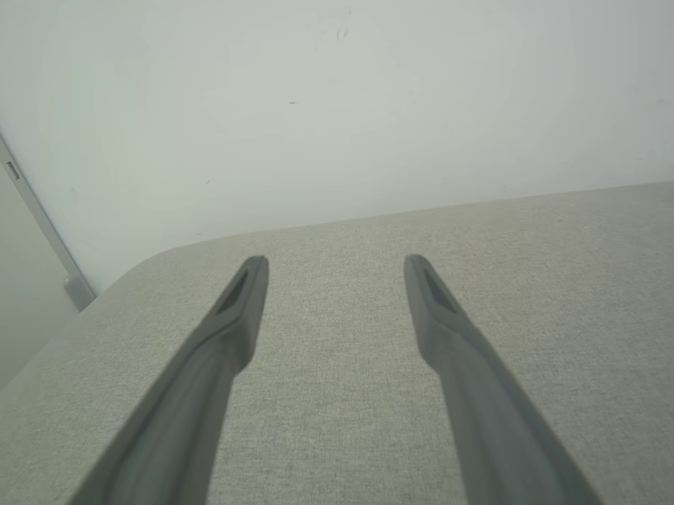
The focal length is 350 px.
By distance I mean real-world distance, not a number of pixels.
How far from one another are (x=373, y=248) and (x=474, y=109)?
371mm

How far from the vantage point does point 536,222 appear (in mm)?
388

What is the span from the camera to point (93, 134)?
69.1 cm

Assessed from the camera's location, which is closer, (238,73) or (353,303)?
(353,303)

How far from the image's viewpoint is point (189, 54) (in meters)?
0.593

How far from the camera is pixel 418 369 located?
9.76 inches

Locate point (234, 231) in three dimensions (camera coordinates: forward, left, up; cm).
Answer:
(77.7, 23.0, 4.7)

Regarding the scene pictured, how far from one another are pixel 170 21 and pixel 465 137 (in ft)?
1.824

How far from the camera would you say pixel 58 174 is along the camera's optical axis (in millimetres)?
751

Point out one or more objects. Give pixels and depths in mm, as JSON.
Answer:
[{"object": "grey strip", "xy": [7, 168], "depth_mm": 719}]

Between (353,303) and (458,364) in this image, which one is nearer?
(458,364)

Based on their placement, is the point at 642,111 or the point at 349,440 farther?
the point at 642,111

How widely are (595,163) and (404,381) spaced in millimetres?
637

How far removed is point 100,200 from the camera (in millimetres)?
774

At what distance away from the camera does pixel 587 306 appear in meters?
0.261

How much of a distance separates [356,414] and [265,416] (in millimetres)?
64

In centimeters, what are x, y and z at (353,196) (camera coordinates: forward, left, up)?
(70.0, -3.5, 11.5)

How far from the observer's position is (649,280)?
27.0 centimetres
